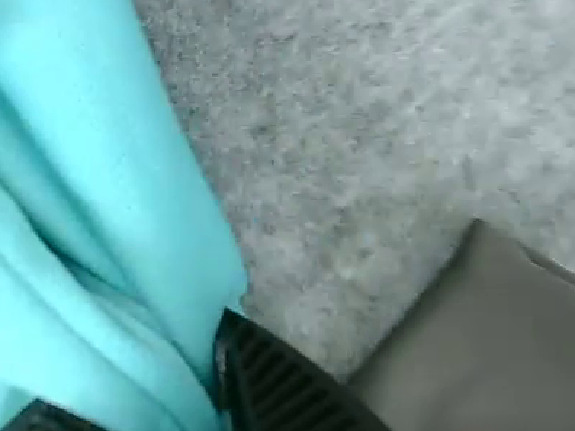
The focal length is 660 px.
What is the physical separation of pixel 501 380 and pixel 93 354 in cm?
14.5

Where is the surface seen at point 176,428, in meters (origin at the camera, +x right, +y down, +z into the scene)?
(-0.019, 0.036, 0.110)

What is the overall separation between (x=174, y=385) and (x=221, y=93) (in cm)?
10.3

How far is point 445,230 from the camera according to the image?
208 mm

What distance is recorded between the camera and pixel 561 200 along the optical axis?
0.683ft

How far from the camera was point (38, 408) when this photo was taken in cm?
9.9

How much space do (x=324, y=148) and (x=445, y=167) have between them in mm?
37

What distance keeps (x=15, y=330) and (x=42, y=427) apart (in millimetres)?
17

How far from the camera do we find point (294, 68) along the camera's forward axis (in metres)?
0.191

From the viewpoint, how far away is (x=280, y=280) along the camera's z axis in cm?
20.8

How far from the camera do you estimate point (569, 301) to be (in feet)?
0.663

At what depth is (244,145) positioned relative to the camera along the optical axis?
0.640ft

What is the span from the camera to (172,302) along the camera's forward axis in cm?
11.8

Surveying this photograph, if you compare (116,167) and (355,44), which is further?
(355,44)

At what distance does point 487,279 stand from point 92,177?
5.25 inches

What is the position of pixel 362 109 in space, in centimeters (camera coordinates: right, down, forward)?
(2.2, -3.1, 19.5)

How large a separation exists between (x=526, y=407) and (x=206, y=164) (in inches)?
4.90

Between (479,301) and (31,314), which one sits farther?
(479,301)

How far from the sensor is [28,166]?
0.110 metres

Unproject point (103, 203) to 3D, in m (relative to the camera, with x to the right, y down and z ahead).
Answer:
(-0.031, -0.002, 0.111)

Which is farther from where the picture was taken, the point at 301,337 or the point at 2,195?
the point at 301,337
